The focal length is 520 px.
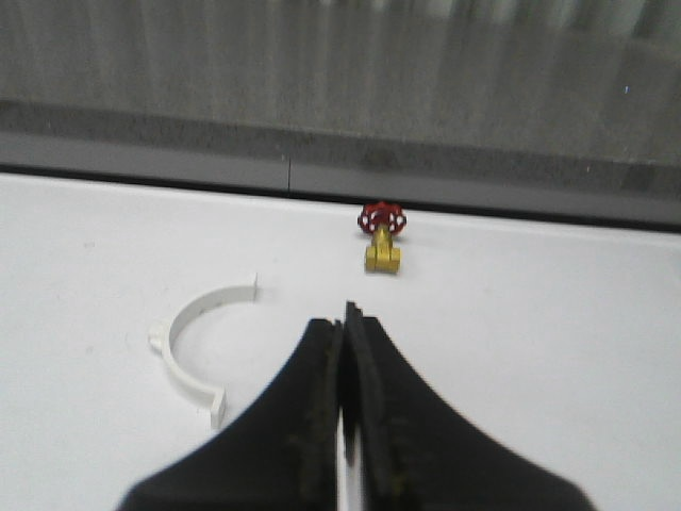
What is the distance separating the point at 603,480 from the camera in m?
0.362

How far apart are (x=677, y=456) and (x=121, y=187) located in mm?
595

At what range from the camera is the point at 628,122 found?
2.058 feet

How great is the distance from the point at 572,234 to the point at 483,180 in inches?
4.71

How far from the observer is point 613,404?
0.417 meters

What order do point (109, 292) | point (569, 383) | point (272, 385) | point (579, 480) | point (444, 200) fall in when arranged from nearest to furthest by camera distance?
1. point (272, 385)
2. point (579, 480)
3. point (569, 383)
4. point (109, 292)
5. point (444, 200)

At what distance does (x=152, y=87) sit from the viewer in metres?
0.580

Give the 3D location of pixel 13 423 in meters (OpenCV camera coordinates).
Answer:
(-0.227, 0.132, 0.363)

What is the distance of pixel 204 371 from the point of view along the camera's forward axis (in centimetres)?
41.5

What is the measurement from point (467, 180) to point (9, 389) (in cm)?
48.7

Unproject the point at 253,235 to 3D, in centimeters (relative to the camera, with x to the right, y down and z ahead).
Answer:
(-9.4, 0.4, 56.2)

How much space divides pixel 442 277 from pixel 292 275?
15.2cm

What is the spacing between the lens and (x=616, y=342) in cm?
47.4

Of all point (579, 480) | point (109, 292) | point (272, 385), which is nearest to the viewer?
point (272, 385)

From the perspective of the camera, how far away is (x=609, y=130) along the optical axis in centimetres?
62.0

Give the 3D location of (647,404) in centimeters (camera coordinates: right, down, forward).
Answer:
(24.4, 13.7, 41.9)

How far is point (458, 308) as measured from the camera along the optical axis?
495 mm

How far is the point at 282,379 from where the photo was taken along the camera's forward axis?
9.3 centimetres

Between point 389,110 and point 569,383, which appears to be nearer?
point 569,383

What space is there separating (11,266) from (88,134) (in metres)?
0.176

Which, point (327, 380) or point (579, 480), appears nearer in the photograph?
point (327, 380)

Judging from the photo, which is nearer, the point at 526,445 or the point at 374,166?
the point at 526,445

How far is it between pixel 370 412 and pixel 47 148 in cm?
64.0
